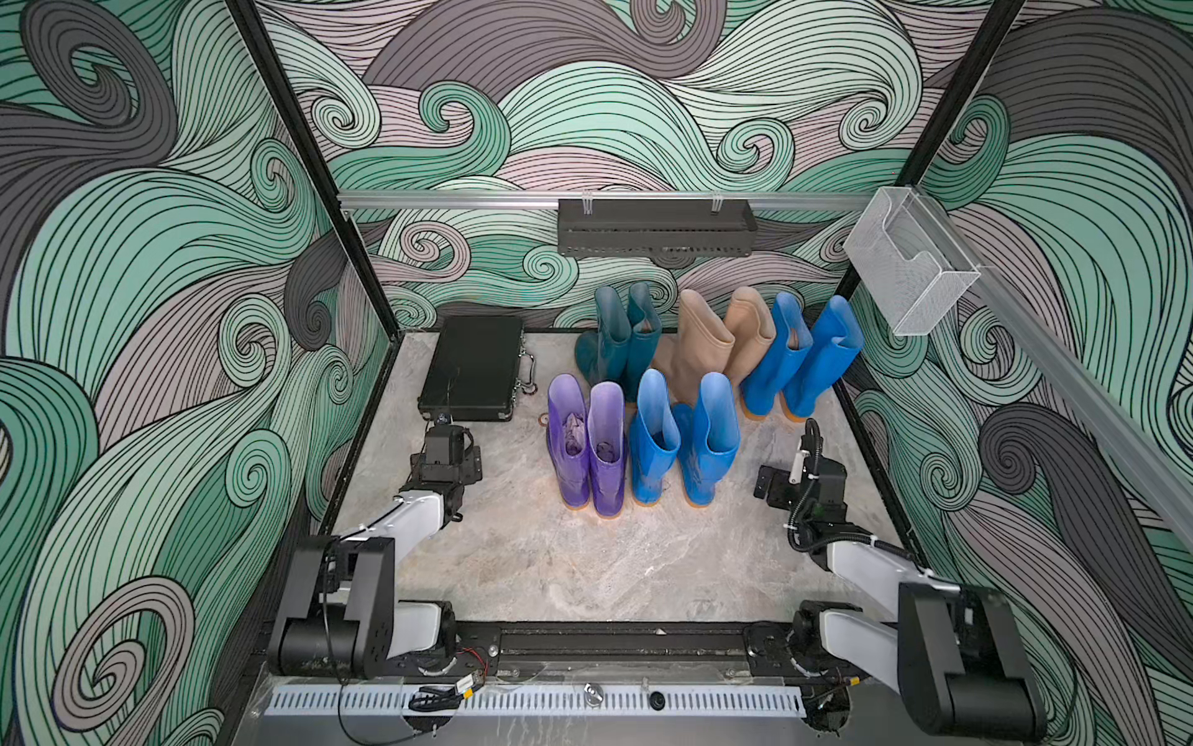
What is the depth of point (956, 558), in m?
0.832
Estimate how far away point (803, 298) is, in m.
1.208
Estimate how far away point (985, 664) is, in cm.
42.4
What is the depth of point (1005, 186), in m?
0.750
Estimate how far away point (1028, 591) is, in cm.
69.8
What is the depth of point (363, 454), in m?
1.001
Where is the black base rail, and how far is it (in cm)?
(481, 646), 75.0 cm
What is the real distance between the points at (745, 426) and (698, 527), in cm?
27.7
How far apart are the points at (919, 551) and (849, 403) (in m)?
0.369
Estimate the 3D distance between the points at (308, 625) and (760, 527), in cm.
76.6
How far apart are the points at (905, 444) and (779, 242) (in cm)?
52.7
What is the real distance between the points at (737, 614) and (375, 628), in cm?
61.7
